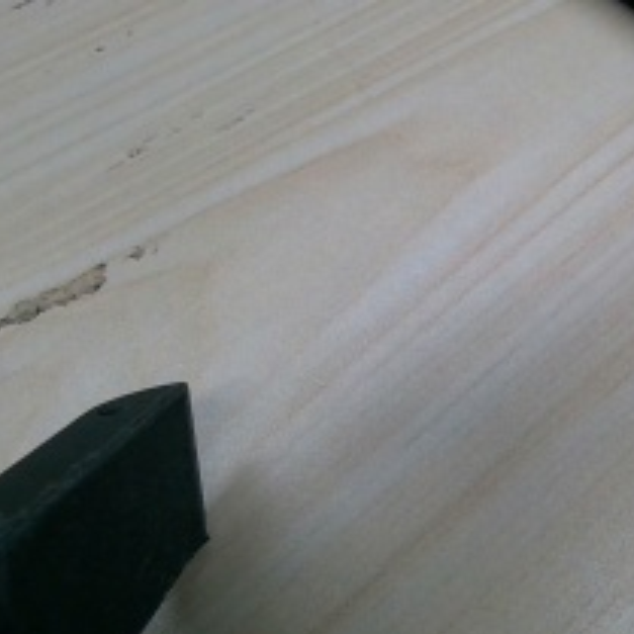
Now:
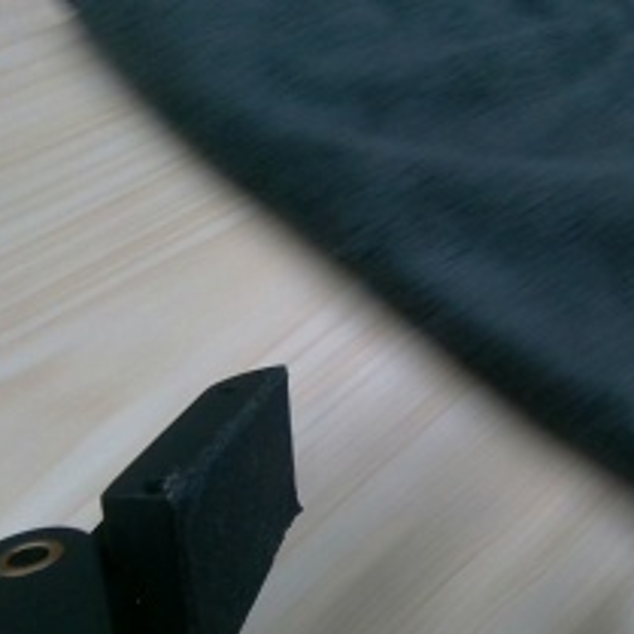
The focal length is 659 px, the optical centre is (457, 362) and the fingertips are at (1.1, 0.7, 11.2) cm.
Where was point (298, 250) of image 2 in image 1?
out of view
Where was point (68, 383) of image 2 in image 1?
[429, 143]
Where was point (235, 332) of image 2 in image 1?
[592, 100]
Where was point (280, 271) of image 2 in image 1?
[626, 44]
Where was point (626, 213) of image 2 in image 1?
out of view
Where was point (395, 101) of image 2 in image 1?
out of view
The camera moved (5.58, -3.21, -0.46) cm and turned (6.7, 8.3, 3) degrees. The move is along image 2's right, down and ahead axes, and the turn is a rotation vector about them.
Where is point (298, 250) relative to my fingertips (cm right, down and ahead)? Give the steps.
Same point in image 1: out of view, so can't triangulate
Estimated depth ≈ 16.5 cm
Right of the camera = (x - centre x) * depth / focal length = (298 - 457) * 16.5 / 659 = -4.0 cm
Down from the camera = (y - centre y) * depth / focal length = (250 - 362) * 16.5 / 659 = -2.8 cm
From the fingertips = (right, down, depth) - fingertips = (-4.0, -2.8, 16.5) - (1.1, 0.7, 11.2) = (-5.1, -3.5, 5.3) cm
Between the fingers? no
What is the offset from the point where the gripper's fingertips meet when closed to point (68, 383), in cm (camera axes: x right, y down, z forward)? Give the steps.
Same point in image 1: (429, 143)
Lens distortion: small
With the camera's turn undone = (429, 143) rotated by (-6.7, -8.3, -3) degrees = (325, 227)
Disparity in x = 325 - 68 = 257 px
Pixels from centre = 325 - 457 = -132 px
Depth = (focal length * move right - pixels from centre * move ahead) / disparity = (659 * 5.58 - (-132) * (-0.46)) / 257 = (3677.22 - 60.72) / 257 = 3616.5 / 257 = 14.1 cm
Right of the camera = (x - centre x) * depth / focal length = (68 - 457) * 14.1 / 659 = -8.3 cm
Down from the camera = (y - centre y) * depth / focal length = (383 - 362) * 14.1 / 659 = 0.4 cm
From the fingertips = (right, down, depth) - fingertips = (-8.3, 0.4, 14.1) - (1.1, 0.7, 11.2) = (-9.4, -0.3, 2.9) cm
Between the fingers? no
